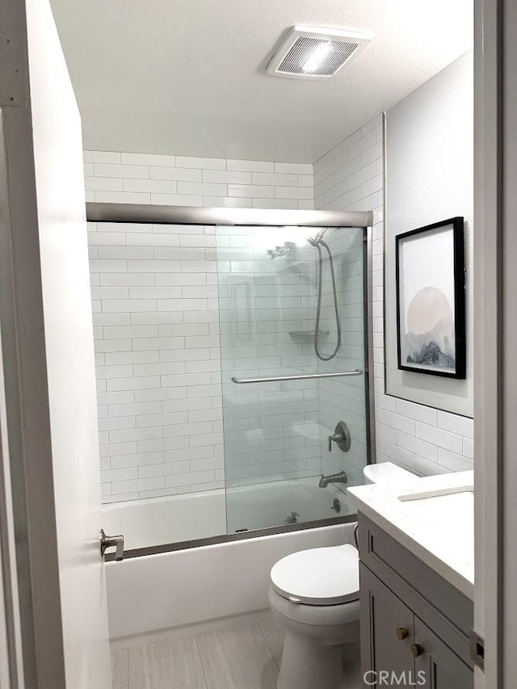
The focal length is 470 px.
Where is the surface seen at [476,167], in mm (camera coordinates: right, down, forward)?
(346, -281, 746)

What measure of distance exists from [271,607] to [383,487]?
2.44 ft

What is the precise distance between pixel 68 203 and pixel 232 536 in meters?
1.92

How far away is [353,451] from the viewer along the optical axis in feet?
8.54

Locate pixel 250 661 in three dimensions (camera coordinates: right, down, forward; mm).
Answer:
(-34, 1393, 2061)

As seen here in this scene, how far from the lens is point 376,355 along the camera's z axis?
2545 mm

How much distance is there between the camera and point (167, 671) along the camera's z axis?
203 centimetres

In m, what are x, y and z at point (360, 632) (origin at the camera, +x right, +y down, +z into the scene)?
(0.34, 0.97, 1.57)

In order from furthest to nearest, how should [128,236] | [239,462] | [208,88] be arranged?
[128,236] > [239,462] > [208,88]

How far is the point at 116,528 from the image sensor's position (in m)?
2.94

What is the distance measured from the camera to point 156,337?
3.09 m

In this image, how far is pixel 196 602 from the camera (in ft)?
7.42

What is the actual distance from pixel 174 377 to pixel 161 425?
327 millimetres

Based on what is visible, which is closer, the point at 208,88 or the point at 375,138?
the point at 208,88

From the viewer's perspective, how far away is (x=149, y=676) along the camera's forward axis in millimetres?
2006

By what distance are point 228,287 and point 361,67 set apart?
3.69 ft

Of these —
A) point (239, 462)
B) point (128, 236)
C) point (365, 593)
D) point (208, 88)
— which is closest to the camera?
point (365, 593)

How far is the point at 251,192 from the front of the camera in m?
3.15

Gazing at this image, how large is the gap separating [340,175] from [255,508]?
1.99 m

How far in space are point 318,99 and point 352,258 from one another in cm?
80

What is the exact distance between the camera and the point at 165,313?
10.2 ft

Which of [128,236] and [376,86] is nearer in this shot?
[376,86]
